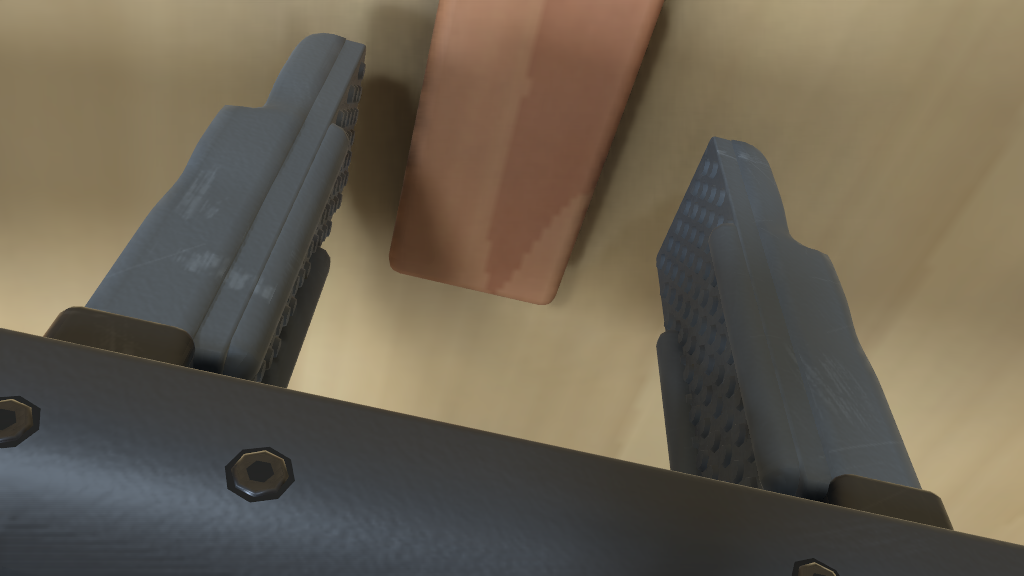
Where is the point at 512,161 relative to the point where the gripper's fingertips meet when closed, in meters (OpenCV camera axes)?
(-0.002, 0.000, 0.001)

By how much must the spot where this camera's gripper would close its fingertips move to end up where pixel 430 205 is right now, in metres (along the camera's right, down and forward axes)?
(-0.017, 0.008, 0.008)

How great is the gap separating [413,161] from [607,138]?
35mm

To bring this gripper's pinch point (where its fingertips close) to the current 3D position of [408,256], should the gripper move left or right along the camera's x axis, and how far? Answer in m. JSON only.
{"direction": "left", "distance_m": 0.022}

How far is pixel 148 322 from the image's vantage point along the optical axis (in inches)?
3.15

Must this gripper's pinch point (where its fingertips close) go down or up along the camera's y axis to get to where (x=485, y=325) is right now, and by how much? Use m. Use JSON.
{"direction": "down", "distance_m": 0.032}

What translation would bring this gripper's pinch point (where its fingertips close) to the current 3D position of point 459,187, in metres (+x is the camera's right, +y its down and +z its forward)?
(-0.012, 0.004, 0.005)

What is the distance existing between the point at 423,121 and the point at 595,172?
0.032 meters

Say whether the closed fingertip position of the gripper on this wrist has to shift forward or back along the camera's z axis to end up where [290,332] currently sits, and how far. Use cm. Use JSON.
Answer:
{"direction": "back", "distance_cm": 3.4}

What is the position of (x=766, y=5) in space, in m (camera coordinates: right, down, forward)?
(0.045, -0.049, 0.149)

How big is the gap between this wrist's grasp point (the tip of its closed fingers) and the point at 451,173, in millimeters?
14

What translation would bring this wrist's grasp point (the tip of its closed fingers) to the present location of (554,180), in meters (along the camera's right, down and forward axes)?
(0.006, 0.003, 0.003)

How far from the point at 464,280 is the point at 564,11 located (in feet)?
0.190

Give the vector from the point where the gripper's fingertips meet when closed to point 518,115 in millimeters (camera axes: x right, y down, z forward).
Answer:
(-1, -7, -4)

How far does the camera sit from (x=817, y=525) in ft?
0.231

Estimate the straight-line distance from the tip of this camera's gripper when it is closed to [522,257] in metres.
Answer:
0.022

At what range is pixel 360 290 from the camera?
19.5 centimetres

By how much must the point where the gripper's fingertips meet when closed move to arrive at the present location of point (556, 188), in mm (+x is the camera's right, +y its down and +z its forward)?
(6, 5, 4)

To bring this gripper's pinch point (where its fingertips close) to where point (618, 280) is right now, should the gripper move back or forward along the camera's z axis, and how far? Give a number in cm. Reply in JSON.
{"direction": "forward", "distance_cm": 3.7}

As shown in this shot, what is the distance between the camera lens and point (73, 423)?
6.0 cm
